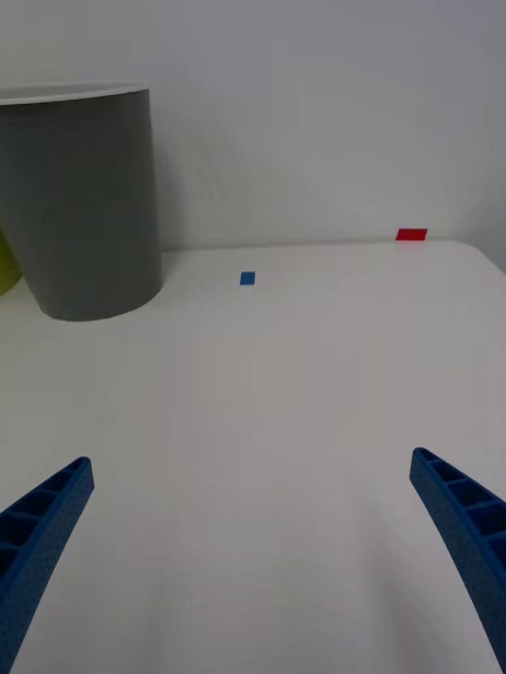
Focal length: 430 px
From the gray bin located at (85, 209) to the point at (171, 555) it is 325 millimetres.
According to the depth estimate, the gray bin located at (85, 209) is 419 millimetres from the camera.
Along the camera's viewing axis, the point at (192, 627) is 224 millimetres out.
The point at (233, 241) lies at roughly 649 millimetres from the camera.
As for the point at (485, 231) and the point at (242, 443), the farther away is the point at (485, 231).
